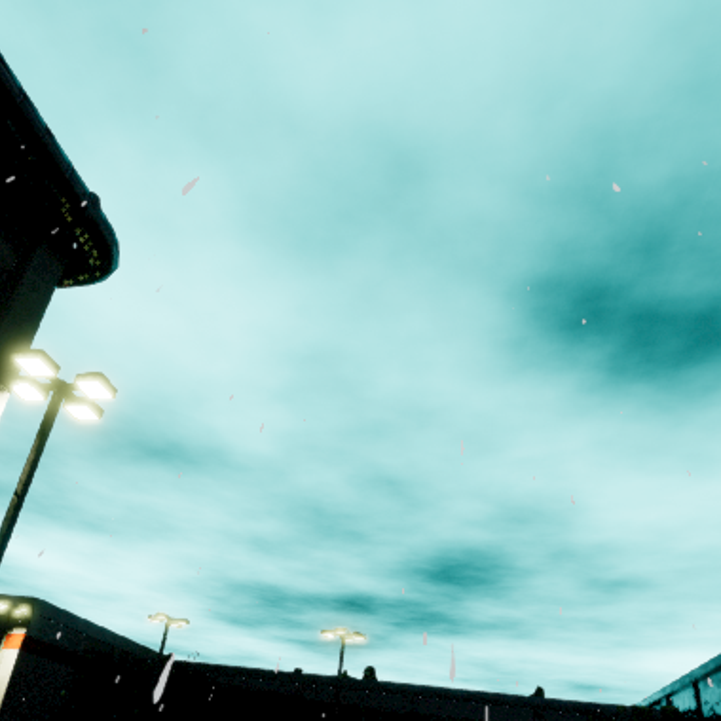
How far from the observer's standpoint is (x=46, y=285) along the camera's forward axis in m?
14.1

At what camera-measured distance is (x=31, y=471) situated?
39.0 ft

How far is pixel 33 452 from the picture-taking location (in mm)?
12103

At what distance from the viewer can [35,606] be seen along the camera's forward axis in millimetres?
36883

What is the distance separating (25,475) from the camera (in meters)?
11.8

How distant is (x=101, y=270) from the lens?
15339 millimetres

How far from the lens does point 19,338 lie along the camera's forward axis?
1303cm

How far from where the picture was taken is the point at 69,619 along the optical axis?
40.0 metres
